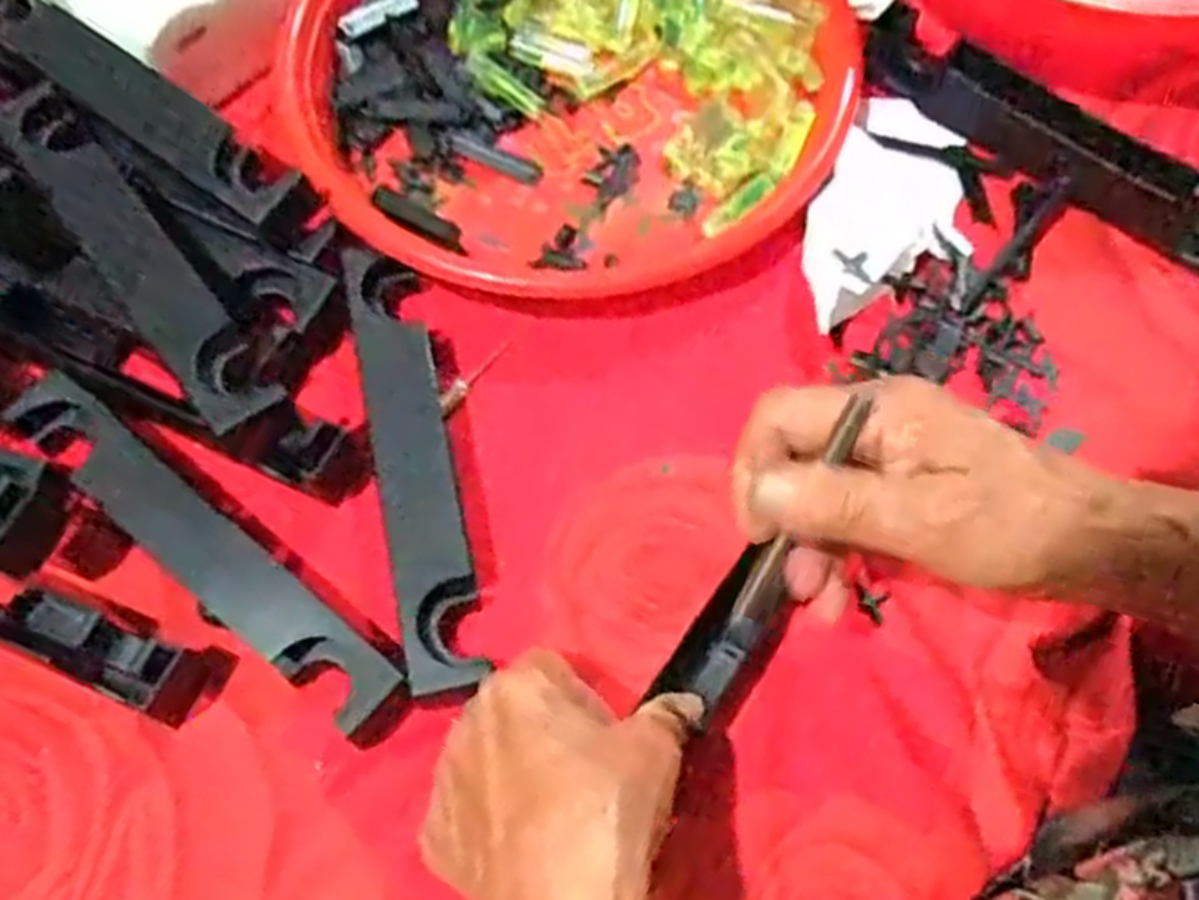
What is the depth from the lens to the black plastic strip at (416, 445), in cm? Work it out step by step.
Edges: (384, 261), (453, 700)
Actual span parallel to the image plane ~ 17.3 cm
Span in the image = sqrt((453 - 384)**2 + (700 - 261)**2) = 444 px
Focal length ~ 1090 px
Distance from the camera = focal length * actual span / span in the image = 1090 * 17.3 / 444 = 42.5 cm
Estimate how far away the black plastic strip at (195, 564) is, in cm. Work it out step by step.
Edges: (23, 395), (387, 715)
Actual span parallel to the image plane ~ 18.2 cm
Span in the image = sqrt((387 - 23)**2 + (715 - 395)**2) = 485 px
Distance from the camera = focal length * actual span / span in the image = 1090 * 18.2 / 485 = 40.9 cm
